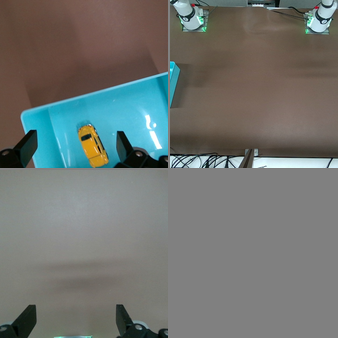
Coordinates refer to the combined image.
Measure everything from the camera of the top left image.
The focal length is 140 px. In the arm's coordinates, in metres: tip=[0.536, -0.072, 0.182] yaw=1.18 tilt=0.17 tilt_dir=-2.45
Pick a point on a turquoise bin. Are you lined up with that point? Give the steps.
Turquoise bin: at (132, 105)
Going straight down, the gripper lands at: (92, 105)
Offset right in the image ≈ 0.096 m
Offset up in the image ≈ 0.001 m
Image right, in the arm's axes = (cos(yaw), sin(yaw)) = (cos(1.18), sin(1.18)) = (0.381, 0.925)
Image up, in the arm's axes = (-sin(yaw), cos(yaw)) = (-0.925, 0.381)
Move = offset right · image right + offset up · image up = 0.096 · (0.381, 0.925) + 0.001 · (-0.925, 0.381) = (0.036, 0.089) m
Target = tip + move = (0.536, -0.072) + (0.036, 0.089) = (0.572, 0.017) m
Distance to move = √(0.036² + 0.089²) = 0.096 m
Lined up (within 0.02 m)? 0.096 ≥ 0.02, so no
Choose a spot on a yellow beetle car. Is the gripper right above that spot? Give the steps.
Yellow beetle car: at (93, 146)
Going straight down, the gripper lands at: (92, 105)
Offset right in the image ≈ 0.005 m
Offset up in the image ≈ -0.090 m
Image right, in the arm's axes = (cos(yaw), sin(yaw)) = (cos(1.18), sin(1.18)) = (0.381, 0.925)
Image up, in the arm's axes = (-sin(yaw), cos(yaw)) = (-0.925, 0.381)
Move = offset right · image right + offset up · image up = 0.005 · (0.381, 0.925) + (-0.090) · (-0.925, 0.381) = (0.085, -0.030) m
Target = tip + move = (0.536, -0.072) + (0.085, -0.030) = (0.621, -0.102) m
Distance to move = √(0.085² + (-0.030)²) = 0.090 m
Lined up (within 0.02 m)? 0.090 ≥ 0.02, so no
